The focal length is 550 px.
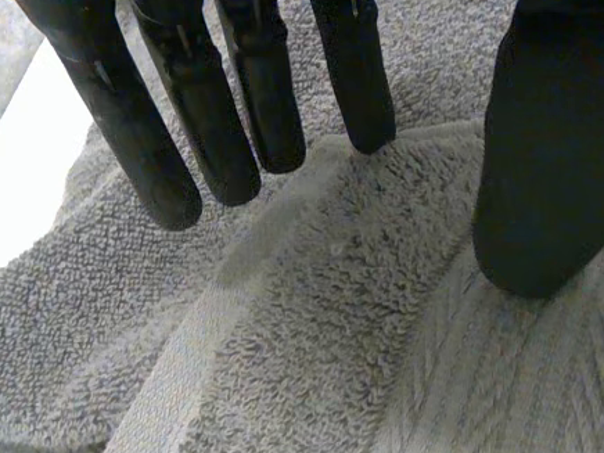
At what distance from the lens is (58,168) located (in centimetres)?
46.4

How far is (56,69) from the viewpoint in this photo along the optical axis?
1.875ft

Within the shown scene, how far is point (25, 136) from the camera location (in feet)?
1.732

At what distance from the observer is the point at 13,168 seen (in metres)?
0.510

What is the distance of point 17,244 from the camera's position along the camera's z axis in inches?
17.22

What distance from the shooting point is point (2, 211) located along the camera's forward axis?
1.575 ft

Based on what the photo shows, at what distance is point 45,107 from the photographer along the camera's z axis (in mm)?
536
